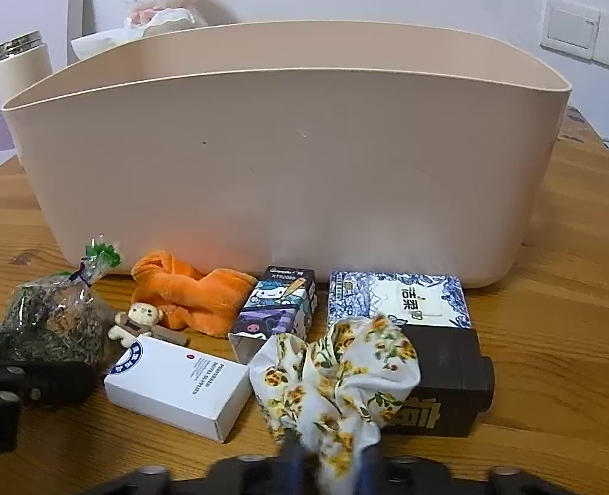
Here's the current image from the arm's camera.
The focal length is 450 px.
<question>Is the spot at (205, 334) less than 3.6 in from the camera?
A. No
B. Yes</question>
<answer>A</answer>
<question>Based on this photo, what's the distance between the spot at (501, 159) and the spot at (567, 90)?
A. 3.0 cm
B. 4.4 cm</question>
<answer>B</answer>
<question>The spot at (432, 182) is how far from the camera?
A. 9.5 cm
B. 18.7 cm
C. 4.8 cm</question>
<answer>B</answer>
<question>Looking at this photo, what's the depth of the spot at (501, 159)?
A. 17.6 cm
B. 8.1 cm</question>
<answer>A</answer>
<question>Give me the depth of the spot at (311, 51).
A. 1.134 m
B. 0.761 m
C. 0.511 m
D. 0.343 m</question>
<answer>D</answer>
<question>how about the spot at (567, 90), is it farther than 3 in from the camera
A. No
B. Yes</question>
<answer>B</answer>
